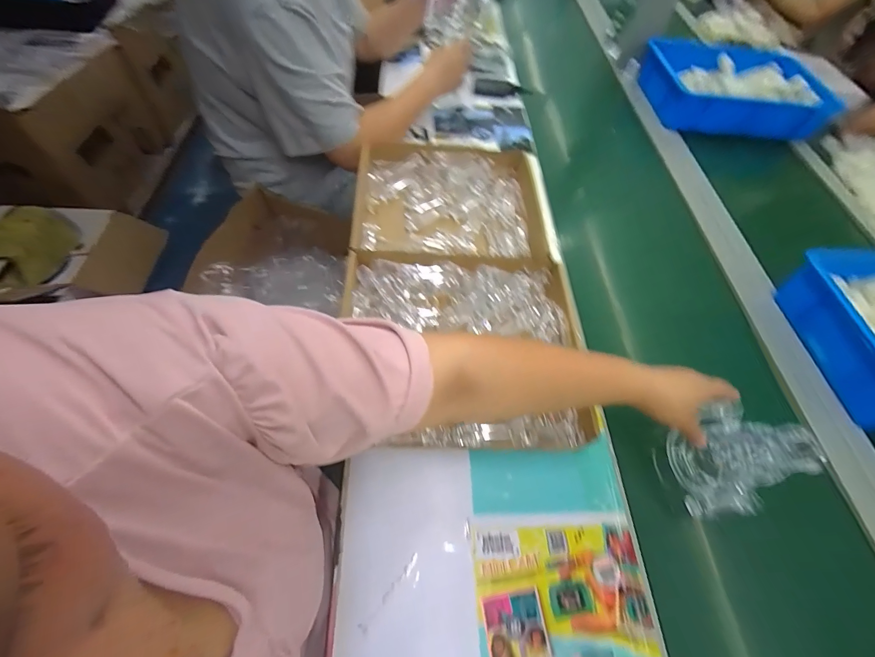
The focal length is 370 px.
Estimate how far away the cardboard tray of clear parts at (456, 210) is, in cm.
65.2
